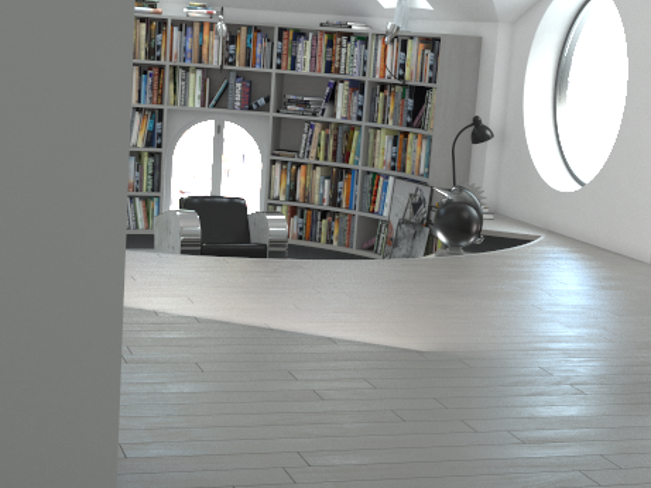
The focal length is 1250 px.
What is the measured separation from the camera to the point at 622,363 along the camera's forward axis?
5130 mm

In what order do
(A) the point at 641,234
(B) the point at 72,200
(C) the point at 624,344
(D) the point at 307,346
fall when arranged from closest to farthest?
(B) the point at 72,200 < (D) the point at 307,346 < (C) the point at 624,344 < (A) the point at 641,234

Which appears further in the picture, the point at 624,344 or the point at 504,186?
the point at 504,186

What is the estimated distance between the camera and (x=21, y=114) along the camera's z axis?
280 centimetres

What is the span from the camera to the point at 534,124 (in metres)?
9.58

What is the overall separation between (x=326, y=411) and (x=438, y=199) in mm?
6104

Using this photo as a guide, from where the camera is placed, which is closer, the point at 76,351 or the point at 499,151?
the point at 76,351

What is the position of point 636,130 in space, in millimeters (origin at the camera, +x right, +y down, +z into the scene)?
(2000, -729, 8076)

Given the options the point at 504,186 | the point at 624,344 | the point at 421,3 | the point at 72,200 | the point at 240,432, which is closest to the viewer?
the point at 72,200

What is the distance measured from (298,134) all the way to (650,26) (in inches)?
165

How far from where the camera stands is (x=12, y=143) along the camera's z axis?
9.19ft

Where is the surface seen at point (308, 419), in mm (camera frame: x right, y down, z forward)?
(-55, 571, 4041)

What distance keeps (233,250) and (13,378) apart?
619 cm

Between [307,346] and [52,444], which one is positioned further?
[307,346]

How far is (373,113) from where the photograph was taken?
10779 mm

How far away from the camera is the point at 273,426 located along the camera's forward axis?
394cm

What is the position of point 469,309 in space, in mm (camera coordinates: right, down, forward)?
(695, 317, 6018)

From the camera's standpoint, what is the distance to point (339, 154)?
36.1 feet

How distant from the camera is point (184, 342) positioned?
4969 mm

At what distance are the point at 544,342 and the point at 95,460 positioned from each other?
2869 millimetres

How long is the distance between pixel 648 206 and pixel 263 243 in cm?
285

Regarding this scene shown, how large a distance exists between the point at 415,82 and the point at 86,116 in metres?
7.61

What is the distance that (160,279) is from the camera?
245 inches
